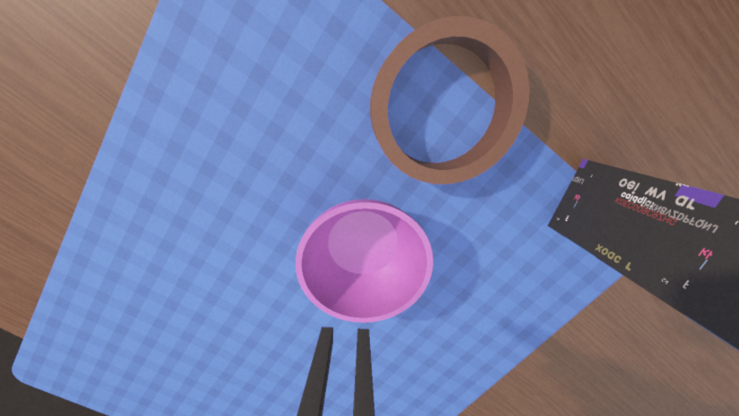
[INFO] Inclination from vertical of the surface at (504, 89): 0 degrees
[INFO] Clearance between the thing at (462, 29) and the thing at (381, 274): 0.8 inches
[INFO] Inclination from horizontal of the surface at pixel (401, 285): 69 degrees
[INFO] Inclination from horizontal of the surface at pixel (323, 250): 53 degrees
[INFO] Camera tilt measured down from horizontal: 70 degrees
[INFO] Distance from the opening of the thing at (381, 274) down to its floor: 1.4 inches
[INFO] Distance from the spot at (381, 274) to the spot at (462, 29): 6.8 inches
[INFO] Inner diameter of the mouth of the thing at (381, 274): 3.3 inches
